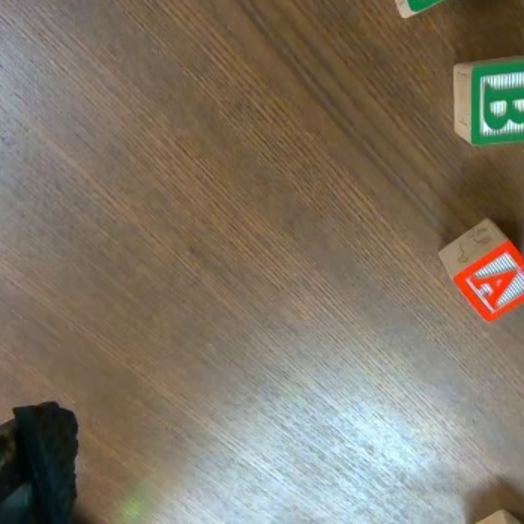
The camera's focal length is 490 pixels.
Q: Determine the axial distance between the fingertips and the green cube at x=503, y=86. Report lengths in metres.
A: 0.123
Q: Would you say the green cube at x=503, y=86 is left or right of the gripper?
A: right
